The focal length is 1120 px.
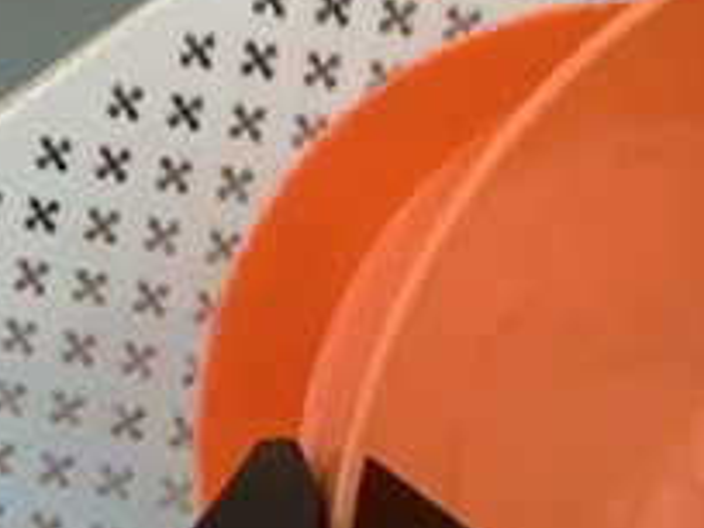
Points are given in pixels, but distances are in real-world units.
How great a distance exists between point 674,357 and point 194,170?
0.299ft

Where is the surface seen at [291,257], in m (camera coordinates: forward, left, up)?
(0.163, 0.009, 0.001)

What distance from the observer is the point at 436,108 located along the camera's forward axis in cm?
16.6

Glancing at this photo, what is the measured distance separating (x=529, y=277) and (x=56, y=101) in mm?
102

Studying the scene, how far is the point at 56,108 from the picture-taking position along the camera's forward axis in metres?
0.200

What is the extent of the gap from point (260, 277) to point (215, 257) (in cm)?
4.0

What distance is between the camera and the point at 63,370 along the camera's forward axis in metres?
0.199

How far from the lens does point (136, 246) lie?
199mm

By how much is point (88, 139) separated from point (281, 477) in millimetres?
120

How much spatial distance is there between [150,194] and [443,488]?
0.088 metres

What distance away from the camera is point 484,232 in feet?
0.438

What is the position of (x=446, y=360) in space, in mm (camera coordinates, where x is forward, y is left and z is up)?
(135, -11, -12)

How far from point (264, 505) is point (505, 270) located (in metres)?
0.056

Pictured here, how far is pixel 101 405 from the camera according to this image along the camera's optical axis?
0.651 ft

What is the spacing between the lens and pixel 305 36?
0.655 feet

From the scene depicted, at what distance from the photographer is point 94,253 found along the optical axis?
19.9 cm

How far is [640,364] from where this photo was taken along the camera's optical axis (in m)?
0.146

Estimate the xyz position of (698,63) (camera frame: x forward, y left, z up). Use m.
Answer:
(0.129, -0.038, 0.022)
